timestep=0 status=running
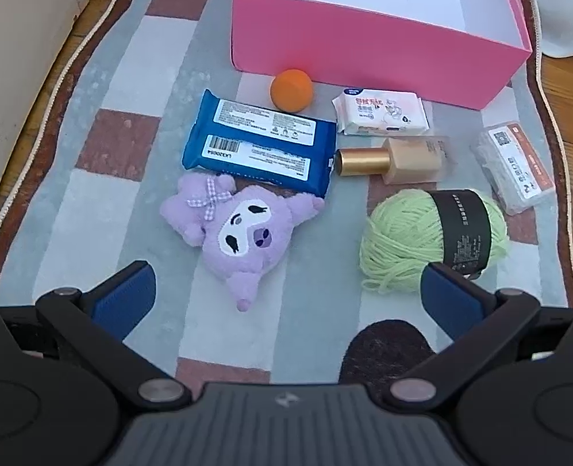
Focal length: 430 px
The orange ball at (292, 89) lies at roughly 367 mm from the camera.
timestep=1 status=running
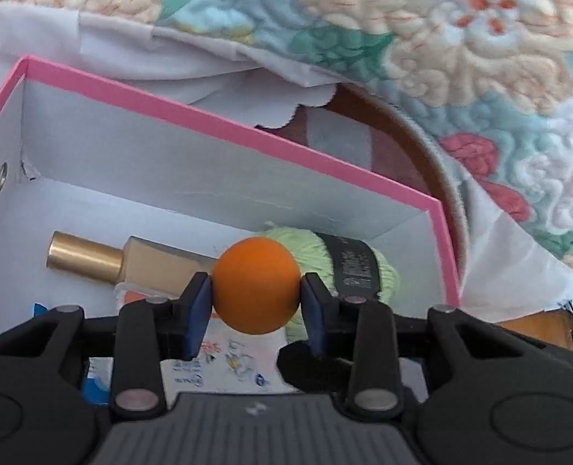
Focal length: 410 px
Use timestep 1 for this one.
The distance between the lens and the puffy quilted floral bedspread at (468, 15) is 166 mm.
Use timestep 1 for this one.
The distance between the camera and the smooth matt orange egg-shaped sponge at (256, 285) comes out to 148 mm.
